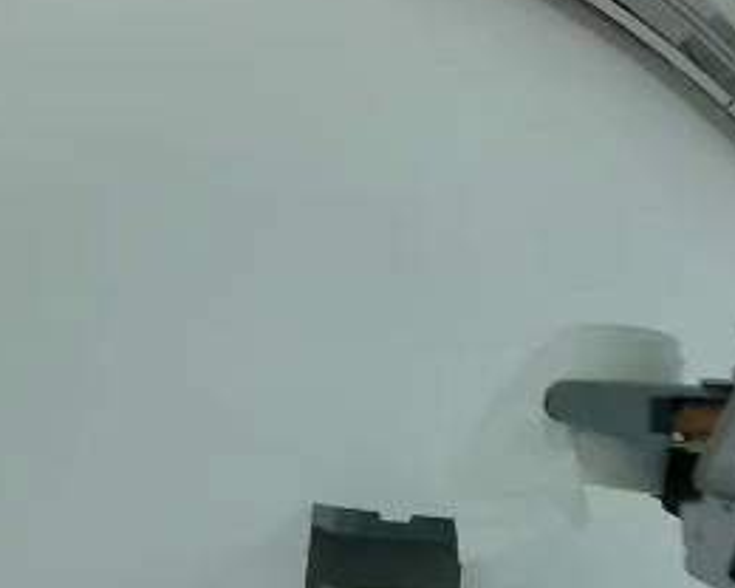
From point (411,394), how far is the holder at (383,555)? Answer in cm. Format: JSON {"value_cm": 17.9}
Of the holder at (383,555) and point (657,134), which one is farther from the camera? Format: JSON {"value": "point (657,134)"}
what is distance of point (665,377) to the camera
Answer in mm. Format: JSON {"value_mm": 236}
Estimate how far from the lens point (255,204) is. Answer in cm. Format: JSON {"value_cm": 51.5}
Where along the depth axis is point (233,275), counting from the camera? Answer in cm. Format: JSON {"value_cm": 46.3}
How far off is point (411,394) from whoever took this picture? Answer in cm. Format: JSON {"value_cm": 46.5}
